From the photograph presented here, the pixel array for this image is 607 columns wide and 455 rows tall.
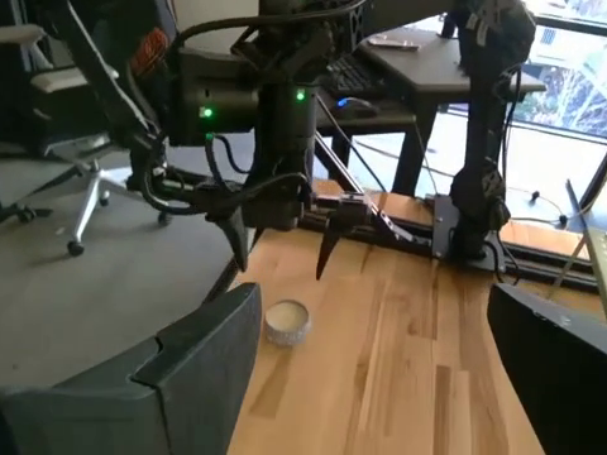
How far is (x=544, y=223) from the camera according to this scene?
238.9 centimetres

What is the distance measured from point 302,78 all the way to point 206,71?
8.1 centimetres

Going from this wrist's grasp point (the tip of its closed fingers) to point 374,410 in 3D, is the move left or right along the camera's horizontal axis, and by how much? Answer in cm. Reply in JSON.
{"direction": "right", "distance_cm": 6.5}

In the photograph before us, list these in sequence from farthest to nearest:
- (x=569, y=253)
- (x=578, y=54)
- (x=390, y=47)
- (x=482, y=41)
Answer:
(x=578, y=54), (x=390, y=47), (x=569, y=253), (x=482, y=41)

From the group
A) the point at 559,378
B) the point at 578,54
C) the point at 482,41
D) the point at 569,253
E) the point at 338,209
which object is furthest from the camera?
the point at 578,54

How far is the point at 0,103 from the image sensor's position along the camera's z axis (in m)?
2.246

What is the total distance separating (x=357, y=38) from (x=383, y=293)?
1.293 ft

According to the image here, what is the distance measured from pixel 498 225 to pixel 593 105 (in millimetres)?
3520

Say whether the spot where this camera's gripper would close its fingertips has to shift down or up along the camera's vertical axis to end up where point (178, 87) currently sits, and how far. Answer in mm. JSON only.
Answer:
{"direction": "up", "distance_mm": 130}

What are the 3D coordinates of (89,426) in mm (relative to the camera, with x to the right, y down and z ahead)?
(-23, 21, 46)

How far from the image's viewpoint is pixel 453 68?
1168mm

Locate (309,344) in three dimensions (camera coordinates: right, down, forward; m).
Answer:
(0.009, 0.159, 0.559)

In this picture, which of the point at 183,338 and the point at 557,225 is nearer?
the point at 183,338

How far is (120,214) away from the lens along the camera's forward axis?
7.059ft

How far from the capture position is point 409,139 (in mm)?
1145

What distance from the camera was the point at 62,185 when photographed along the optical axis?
232.4 cm

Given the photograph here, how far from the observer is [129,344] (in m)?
1.540

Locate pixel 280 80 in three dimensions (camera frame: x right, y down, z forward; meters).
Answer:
(-0.019, -0.124, 0.348)

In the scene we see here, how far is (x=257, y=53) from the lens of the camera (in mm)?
351

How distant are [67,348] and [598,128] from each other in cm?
402.3

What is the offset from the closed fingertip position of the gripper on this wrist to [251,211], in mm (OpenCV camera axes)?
(-68, -33, 271)

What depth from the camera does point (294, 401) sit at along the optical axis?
1.613ft

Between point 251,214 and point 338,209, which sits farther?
point 338,209

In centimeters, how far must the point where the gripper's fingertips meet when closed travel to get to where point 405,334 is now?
50.7

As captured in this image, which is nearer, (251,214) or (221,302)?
(221,302)

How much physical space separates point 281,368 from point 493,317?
460mm

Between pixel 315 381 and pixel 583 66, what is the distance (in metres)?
3.825
